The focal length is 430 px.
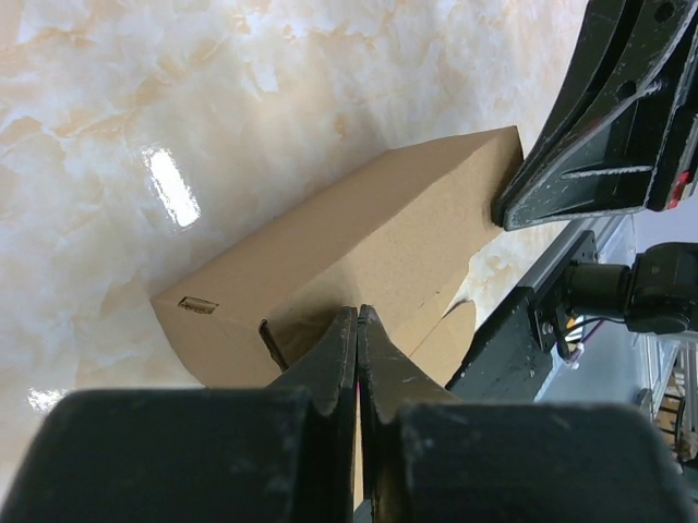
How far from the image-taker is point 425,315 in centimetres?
32.5

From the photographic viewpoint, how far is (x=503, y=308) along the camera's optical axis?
1.401 feet

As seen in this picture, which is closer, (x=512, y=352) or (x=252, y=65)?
(x=252, y=65)

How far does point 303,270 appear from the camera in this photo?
149 millimetres

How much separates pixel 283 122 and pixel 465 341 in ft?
0.791

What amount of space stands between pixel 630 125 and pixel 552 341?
32.5 centimetres

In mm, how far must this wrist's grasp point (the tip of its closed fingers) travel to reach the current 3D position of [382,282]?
20

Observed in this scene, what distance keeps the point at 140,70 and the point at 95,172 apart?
1.89 inches

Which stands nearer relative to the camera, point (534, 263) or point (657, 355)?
point (534, 263)

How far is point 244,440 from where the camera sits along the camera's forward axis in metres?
0.032

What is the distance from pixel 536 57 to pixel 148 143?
413mm

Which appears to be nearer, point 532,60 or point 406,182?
point 406,182

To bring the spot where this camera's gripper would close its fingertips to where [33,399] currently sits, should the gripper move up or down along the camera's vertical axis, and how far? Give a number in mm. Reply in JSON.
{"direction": "down", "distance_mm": 33}

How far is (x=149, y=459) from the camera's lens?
0.102 ft

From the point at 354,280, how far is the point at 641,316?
40.3 centimetres

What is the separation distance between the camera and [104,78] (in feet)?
0.555

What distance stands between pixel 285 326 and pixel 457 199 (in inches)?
4.20

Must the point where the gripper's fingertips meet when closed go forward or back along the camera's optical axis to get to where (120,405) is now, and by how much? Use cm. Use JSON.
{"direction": "back", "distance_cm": 11.5}

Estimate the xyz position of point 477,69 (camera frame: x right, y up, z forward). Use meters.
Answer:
(0.105, 0.165, 0.362)

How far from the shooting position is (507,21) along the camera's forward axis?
39.4 centimetres

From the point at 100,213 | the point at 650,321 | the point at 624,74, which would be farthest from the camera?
the point at 650,321

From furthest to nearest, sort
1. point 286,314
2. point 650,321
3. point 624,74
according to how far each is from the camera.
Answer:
point 650,321 → point 624,74 → point 286,314

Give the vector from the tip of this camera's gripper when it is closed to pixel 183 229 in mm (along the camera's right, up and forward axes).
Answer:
(-80, 34, 46)

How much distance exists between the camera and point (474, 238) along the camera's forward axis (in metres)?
0.210

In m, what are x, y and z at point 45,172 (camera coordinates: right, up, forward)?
(-0.116, 0.034, 0.158)

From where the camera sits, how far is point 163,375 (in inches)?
7.58

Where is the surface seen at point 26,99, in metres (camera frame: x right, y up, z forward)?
(-0.119, 0.059, 0.152)
